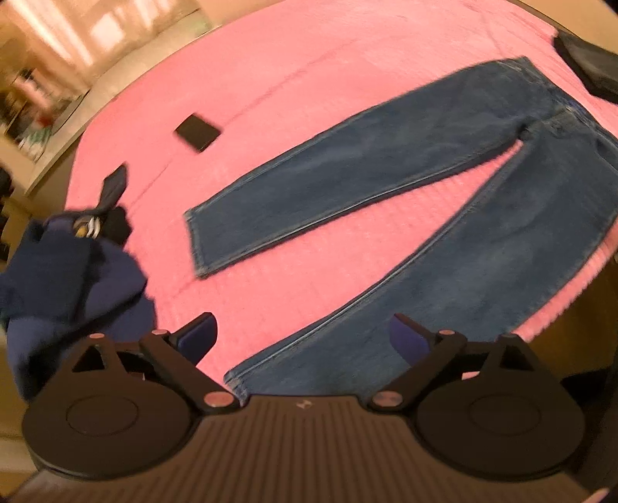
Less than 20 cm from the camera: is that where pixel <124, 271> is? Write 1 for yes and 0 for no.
0

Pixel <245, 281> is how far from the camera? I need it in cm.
39.7 cm

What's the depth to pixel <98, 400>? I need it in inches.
1.9 in

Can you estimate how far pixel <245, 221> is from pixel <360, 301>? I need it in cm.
21.3 cm

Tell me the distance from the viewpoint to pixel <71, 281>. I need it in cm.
34.9 cm

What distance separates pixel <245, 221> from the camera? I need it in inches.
17.1 in

